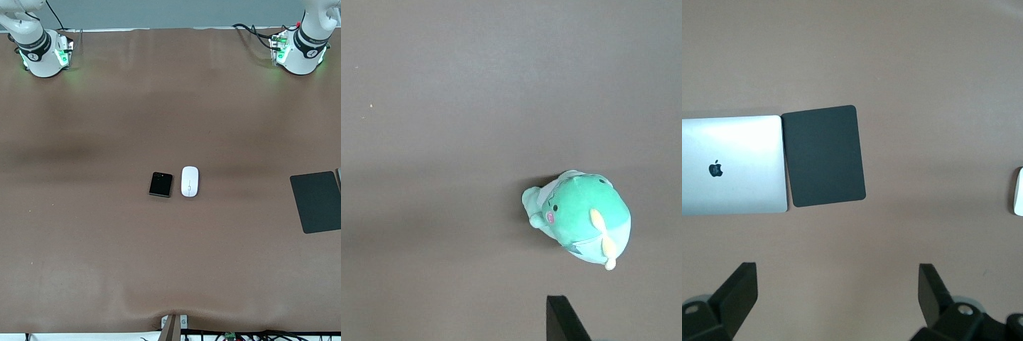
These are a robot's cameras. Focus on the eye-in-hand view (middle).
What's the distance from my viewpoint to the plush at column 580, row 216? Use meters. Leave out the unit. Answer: 0.472
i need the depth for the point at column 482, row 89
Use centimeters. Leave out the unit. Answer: 60.3
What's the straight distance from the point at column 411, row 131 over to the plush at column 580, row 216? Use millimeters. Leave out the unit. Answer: 292
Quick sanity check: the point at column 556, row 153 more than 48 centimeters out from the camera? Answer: yes
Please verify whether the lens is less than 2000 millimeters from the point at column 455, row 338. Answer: yes
